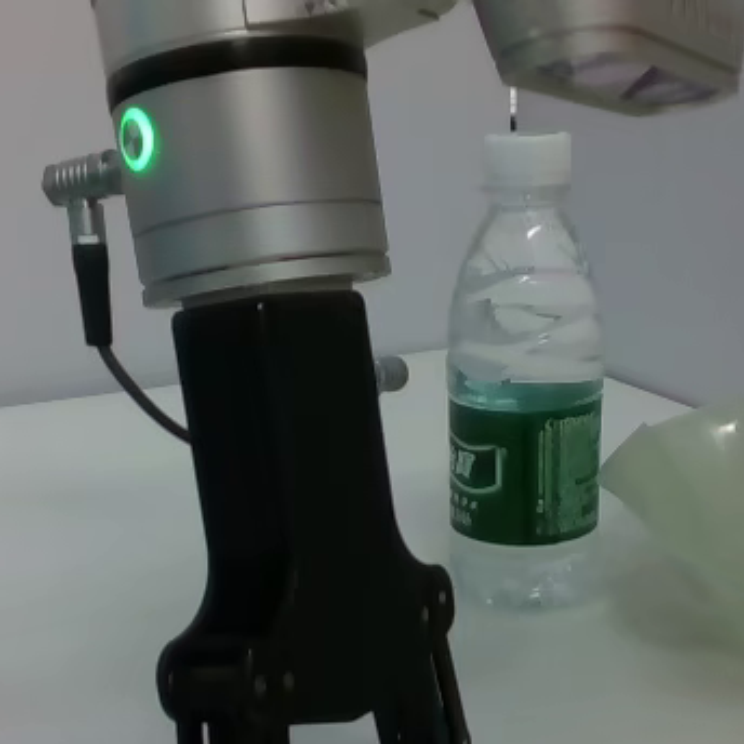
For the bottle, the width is 2.2 inches.
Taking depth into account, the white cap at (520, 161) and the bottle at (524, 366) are 2.8 inches apart.
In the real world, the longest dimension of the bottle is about 7.0 inches.
